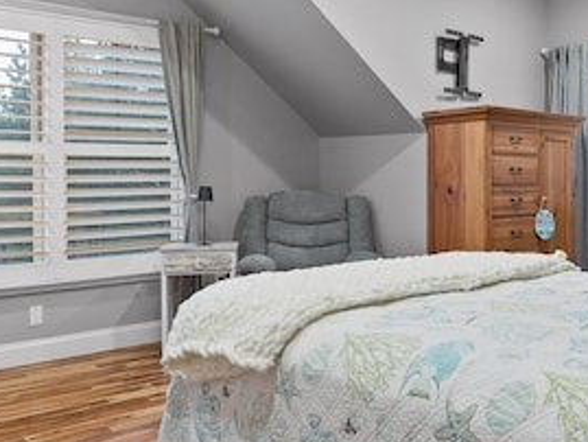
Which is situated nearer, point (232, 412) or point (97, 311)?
point (232, 412)

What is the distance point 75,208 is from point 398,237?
2.14 meters

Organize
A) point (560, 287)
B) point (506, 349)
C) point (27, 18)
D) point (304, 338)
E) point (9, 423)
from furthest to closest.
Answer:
point (27, 18), point (9, 423), point (560, 287), point (304, 338), point (506, 349)

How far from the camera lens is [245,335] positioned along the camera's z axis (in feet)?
6.18

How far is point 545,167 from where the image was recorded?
15.2 ft

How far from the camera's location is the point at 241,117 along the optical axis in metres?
5.14

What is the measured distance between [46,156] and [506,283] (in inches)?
120

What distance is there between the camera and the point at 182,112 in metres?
4.81

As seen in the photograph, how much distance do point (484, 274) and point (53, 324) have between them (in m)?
3.02

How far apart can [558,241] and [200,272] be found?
2432 millimetres

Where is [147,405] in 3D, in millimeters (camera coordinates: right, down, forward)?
(-690, 884, 3557)

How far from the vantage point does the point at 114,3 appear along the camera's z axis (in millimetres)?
4598

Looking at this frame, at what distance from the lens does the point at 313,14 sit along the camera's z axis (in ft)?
13.7

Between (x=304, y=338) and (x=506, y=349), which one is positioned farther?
(x=304, y=338)

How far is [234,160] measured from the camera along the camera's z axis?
5116 millimetres

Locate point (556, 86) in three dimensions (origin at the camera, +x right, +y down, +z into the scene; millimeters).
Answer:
(2071, -1060, 5309)

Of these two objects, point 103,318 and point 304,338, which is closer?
point 304,338

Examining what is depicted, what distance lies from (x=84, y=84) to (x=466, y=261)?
9.60 feet

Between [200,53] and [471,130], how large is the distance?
190 cm

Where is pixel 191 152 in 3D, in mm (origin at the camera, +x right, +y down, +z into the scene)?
(-671, -469, 4810)

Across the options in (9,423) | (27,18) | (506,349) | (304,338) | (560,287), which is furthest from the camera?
(27,18)

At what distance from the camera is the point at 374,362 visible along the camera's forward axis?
161 centimetres

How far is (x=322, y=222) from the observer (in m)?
5.03
